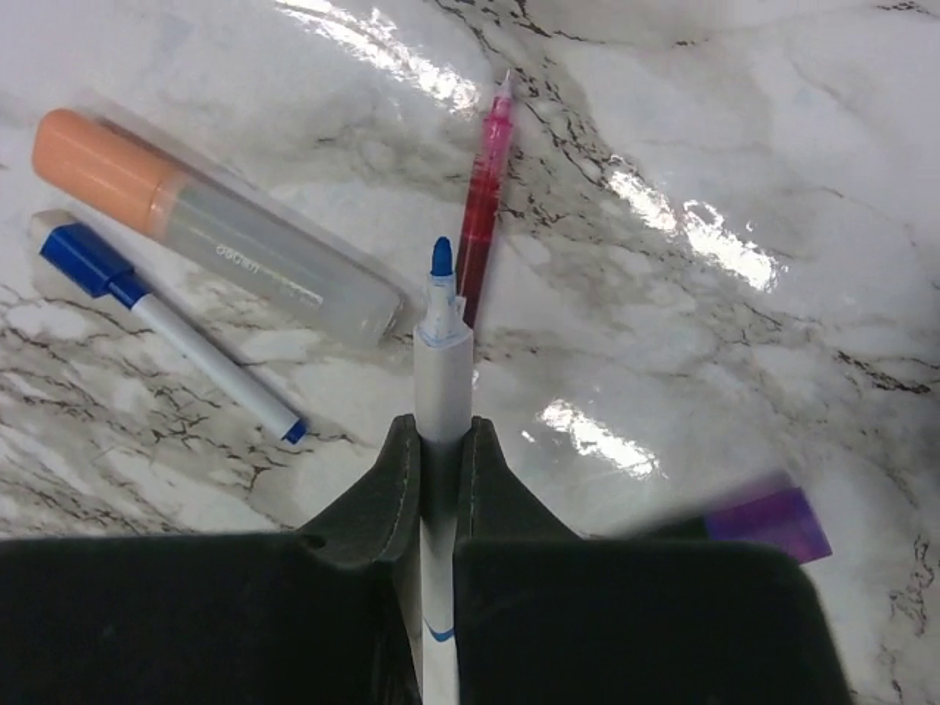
Input: How much jaw opening does the blue cap @ (77, 250) require, in inches?
Output: Approximately 0.6in.
Input: Give me the depth of the orange cap @ (99, 168). In inches, please.
Output: Approximately 6.7in.
Input: What is the longest measurement of the orange cap @ (99, 168), in inches?
Output: Approximately 1.5in.
Input: Give me the width of the orange cap @ (99, 168), please. In inches, please.
Output: Approximately 0.9in.
Input: How far is the blue cap @ (77, 250) from where the picture was taken, in inches?
Output: Approximately 7.3in.
